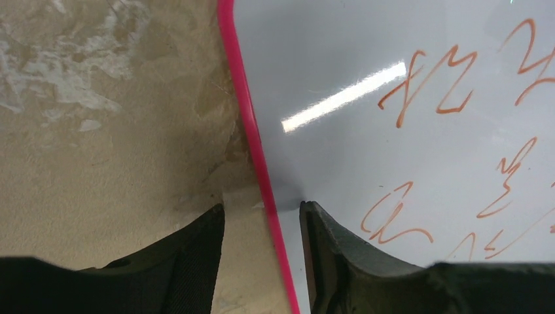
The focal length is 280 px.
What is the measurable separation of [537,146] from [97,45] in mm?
245

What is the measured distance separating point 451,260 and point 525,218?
2.50 inches

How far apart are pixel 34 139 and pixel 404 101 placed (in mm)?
165

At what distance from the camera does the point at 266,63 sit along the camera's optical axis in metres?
0.12

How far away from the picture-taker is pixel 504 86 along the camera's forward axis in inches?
5.93

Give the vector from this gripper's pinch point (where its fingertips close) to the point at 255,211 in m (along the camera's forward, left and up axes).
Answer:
(0.005, 0.006, -0.004)

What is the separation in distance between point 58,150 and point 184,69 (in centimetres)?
6.3

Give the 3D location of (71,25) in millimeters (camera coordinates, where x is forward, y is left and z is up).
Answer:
(97, 74, 47)

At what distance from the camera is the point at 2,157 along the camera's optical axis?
11.2 cm

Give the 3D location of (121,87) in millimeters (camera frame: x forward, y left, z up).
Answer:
(110, 63, 28)

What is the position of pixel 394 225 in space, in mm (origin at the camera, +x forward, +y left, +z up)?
(182, -73, -43)

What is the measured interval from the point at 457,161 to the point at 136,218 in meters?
0.18

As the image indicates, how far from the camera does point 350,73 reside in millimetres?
128

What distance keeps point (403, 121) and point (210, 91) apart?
98 mm

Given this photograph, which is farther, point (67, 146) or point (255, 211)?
point (255, 211)

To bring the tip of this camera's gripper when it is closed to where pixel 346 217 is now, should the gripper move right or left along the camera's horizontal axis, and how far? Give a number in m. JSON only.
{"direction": "right", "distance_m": 0.047}

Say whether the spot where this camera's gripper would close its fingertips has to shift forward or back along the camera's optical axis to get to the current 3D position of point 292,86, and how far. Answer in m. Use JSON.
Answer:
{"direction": "back", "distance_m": 0.024}

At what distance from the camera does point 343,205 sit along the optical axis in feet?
0.54

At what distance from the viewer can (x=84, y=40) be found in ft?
0.33

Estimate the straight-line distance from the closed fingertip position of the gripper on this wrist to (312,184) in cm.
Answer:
2.7

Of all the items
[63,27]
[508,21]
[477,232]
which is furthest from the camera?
[477,232]

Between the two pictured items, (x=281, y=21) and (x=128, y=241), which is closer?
(x=281, y=21)

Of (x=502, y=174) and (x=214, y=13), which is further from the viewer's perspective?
(x=502, y=174)

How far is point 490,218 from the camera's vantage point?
0.666 feet

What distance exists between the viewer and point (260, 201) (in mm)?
151

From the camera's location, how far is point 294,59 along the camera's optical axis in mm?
120

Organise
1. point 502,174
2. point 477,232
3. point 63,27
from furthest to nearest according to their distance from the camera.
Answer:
point 477,232, point 502,174, point 63,27
